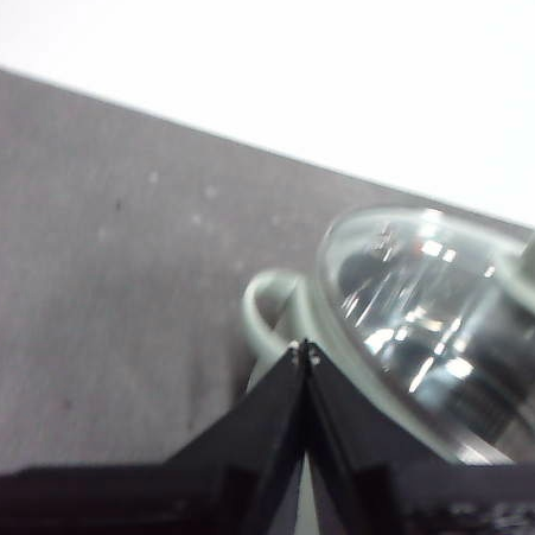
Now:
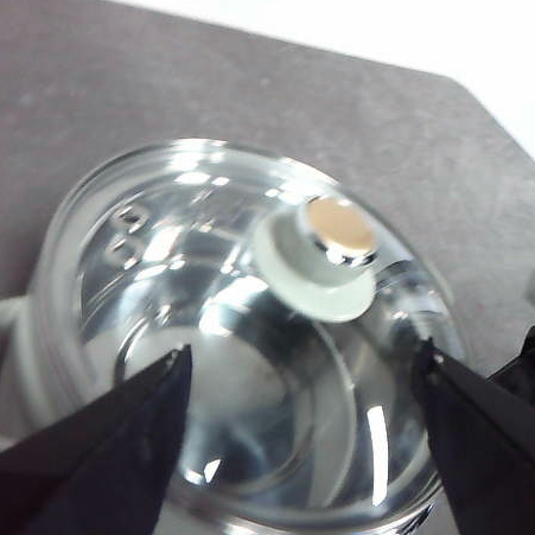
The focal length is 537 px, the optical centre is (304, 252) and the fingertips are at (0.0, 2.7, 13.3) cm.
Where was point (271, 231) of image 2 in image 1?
[513, 261]
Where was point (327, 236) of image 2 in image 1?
out of view
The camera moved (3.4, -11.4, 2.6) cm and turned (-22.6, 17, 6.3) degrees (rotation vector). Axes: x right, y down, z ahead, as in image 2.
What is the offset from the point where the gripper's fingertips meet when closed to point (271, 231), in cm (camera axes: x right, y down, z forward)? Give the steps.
Same point in image 1: (513, 261)
Lens distortion: small
With the camera's turn undone = (513, 261) rotated by (22.6, -17, -6.3) degrees = (340, 30)
Parallax in y = 30 - 231 = -201 px
Pixels from centre = 30 - 252 = -222 px
Depth = (focal length · move down - pixels from centre · move ahead) / parallax = (537 · (-11.4) - (-222) · 2.6) / (-201) = (-6121.8 - (-577.2)) / (-201) = -5544.6 / (-201) = 27.6 cm
Right of the camera = (x - centre x) · depth / focal length = (271 - 304) · 27.6 / 537 = -1.7 cm
Down from the camera = (y - centre y) · depth / focal length = (231 - 252) · 27.6 / 537 = -1.1 cm
Offset = (right, down, depth) - fingertips = (-1.7, -1.1, 27.6) - (0.0, 2.7, 13.3) = (-1.7, -3.8, 14.3) cm
Between the fingers? no
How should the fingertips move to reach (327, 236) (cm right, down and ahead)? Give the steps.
Same point in image 1: out of view, so can't triangulate
Depth by eye ≈ 24.8 cm
Right of the camera = (x - centre x) · depth / focal length = (327 - 304) · 24.8 / 537 = 1.1 cm
Down from the camera = (y - centre y) · depth / focal length = (236 - 252) · 24.8 / 537 = -0.7 cm
Offset = (right, down, depth) - fingertips = (1.1, -0.7, 24.8) - (0.0, 2.7, 13.3) = (1.1, -3.4, 11.5) cm
Between the fingers? no
